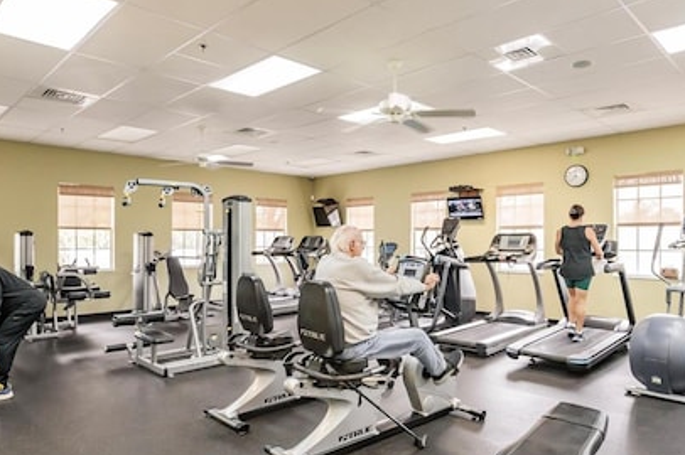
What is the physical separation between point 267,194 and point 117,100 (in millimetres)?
5479

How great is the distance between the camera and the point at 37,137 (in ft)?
24.9

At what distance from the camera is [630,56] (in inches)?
163

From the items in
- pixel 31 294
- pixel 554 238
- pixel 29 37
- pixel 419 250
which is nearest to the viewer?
pixel 29 37

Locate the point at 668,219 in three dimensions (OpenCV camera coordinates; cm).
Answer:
(455, -10, 656)

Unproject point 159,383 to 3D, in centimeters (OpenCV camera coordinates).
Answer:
(-179, 154, 487)

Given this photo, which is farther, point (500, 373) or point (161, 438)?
point (500, 373)

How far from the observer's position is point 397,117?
176 inches

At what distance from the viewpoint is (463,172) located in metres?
8.99

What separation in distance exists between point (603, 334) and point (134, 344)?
19.0 ft

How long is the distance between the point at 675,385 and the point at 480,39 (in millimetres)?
3306

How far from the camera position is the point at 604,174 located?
7.15m

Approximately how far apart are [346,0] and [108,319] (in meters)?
7.40

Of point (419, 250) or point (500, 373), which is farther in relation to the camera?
point (419, 250)

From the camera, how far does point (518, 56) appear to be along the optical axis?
4197mm

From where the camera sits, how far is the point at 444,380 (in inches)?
141

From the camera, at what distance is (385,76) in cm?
471

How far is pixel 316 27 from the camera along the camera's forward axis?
3.70 meters

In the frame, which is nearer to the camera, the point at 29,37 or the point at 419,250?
the point at 29,37

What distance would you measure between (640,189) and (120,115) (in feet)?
23.3

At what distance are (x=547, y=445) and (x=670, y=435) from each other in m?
2.16

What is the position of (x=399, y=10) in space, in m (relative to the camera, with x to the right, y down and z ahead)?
(0.40, -1.49, 3.41)

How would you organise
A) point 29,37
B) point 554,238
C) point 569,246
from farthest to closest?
point 554,238
point 569,246
point 29,37
